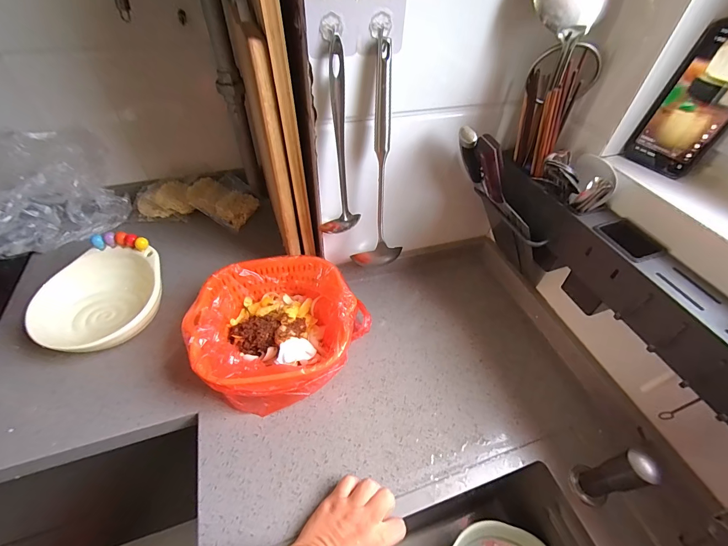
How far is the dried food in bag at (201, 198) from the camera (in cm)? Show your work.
Opposite edges: (139, 190), (259, 205)
Physical span ≈ 29.3 cm
Span in pixels = √((259 − 139)² + (205 − 190)²) = 121 px
Focal length ≈ 340 px
Depth = focal length × physical span / span in pixels = 340 × 29.3 / 121 = 82.3 cm
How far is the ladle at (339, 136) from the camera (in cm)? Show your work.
Opposite edges: (339, 36), (331, 234)
Physical span ≈ 26.8 cm
Span in pixels = √((339 − 331)² + (234 − 36)²) = 198 px
Depth = focal length × physical span / span in pixels = 340 × 26.8 / 198 = 46.0 cm
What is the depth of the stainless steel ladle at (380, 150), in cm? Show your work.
Opposite edges: (391, 39), (363, 267)
Physical span ≈ 33.4 cm
Span in pixels = √((391 − 363)² + (267 − 39)²) = 230 px
Depth = focal length × physical span / span in pixels = 340 × 33.4 / 230 = 49.4 cm
